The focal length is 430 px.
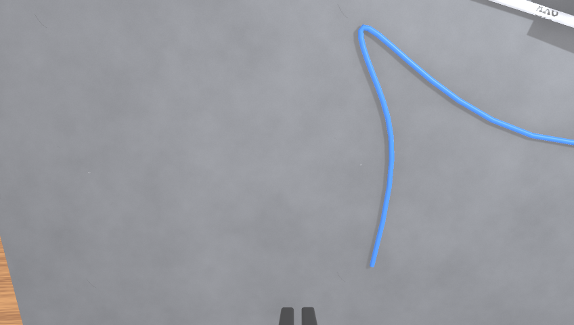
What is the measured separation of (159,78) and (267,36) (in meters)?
0.103

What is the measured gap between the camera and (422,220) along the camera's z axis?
1.386ft

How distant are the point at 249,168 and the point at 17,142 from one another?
8.53 inches

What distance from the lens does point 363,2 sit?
0.362 metres

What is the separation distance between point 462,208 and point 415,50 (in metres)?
0.160

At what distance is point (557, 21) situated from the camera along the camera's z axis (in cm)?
36.1

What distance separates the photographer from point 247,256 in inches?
17.11

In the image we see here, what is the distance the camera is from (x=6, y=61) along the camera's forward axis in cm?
37.8

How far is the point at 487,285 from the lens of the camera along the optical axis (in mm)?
444

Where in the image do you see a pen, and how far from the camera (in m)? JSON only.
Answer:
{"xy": [539, 11], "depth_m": 0.356}

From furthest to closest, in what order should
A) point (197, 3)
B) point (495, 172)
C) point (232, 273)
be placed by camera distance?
1. point (232, 273)
2. point (495, 172)
3. point (197, 3)

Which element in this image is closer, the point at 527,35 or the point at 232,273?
the point at 527,35

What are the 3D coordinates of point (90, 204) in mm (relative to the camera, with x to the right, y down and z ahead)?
(-191, 40, 418)

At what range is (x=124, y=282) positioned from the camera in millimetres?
444

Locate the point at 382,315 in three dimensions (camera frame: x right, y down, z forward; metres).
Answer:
(0.102, 0.162, 0.456)

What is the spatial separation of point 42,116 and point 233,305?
0.261 m

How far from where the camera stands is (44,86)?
384 mm

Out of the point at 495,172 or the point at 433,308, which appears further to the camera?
the point at 433,308
